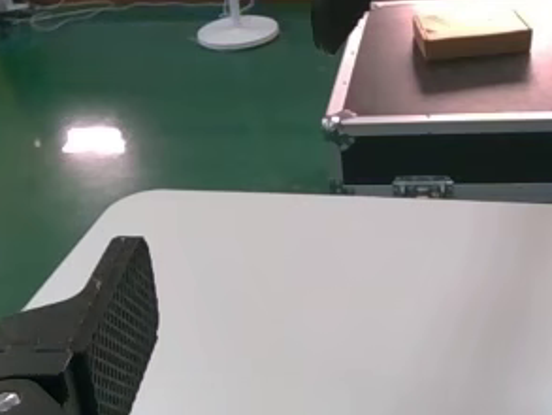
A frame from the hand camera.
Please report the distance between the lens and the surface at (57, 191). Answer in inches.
105.7 in.
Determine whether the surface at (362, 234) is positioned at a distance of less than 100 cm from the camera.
Yes.
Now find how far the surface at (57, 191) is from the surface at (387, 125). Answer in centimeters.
141.0 cm.
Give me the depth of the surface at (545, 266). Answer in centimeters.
72.9 cm.
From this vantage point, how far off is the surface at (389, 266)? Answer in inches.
29.7 in.
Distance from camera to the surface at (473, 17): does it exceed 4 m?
No.
